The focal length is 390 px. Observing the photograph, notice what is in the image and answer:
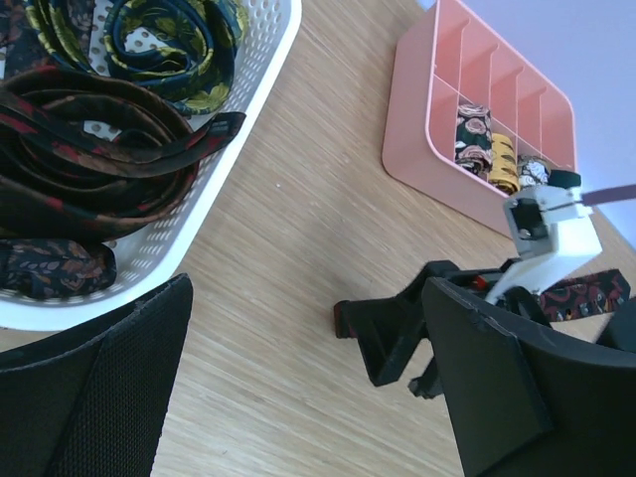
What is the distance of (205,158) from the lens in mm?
283

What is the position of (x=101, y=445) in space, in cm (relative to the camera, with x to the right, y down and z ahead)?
(-4.9, 4.7, 8.8)

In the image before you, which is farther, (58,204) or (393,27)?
(393,27)

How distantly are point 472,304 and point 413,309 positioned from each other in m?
0.14

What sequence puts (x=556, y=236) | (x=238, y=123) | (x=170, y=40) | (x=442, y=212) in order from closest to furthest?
1. (x=556, y=236)
2. (x=238, y=123)
3. (x=170, y=40)
4. (x=442, y=212)

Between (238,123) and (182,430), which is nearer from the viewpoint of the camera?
(238,123)

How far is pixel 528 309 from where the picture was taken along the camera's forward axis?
0.24 meters

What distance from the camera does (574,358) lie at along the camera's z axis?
6.7 cm

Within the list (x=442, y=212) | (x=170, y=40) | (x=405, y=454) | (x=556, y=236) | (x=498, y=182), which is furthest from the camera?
(x=442, y=212)

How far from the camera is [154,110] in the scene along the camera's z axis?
0.29 metres

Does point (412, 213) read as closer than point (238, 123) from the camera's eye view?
No

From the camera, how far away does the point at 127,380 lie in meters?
0.10

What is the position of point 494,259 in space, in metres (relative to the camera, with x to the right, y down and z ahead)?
(0.249, 0.027, 0.551)

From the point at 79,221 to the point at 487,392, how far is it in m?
0.23

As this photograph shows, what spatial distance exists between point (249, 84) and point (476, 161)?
0.901 ft

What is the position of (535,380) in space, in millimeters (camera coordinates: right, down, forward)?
(43, 28, 77)

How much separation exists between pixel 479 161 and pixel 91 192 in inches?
15.33

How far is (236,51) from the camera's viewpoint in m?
0.33

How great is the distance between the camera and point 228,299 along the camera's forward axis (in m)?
0.34

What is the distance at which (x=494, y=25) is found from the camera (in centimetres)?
58.2

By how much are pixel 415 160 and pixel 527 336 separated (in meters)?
0.36

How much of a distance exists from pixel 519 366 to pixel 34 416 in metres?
0.09

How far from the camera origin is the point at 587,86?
0.61 metres
